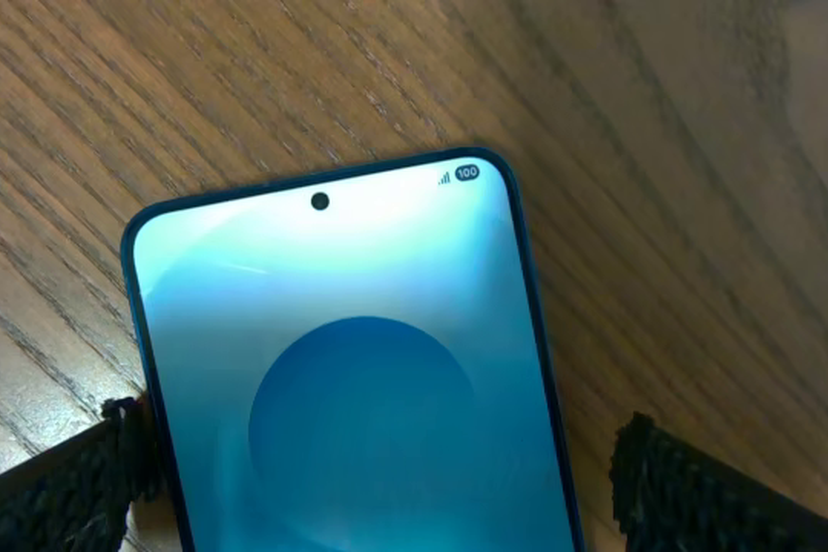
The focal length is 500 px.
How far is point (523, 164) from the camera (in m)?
0.103
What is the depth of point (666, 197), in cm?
10.7
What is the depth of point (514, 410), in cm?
9.6
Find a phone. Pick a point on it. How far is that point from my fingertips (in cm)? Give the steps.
Where the fingertips would meet: pixel (374, 452), depth ≈ 9.5 cm
Phone: pixel (333, 290), depth ≈ 9.3 cm
Forward = object depth - fingertip depth = 9.3 - 9.5 = -0.2 cm
Right of the fingertips ≈ -0.8 cm
Down from the fingertips ≈ -3.1 cm
Straight-line distance = √(forward² + right² + down²) = √((-0.2)² + (-0.8)² + (-3.1)²) = 3.2 cm
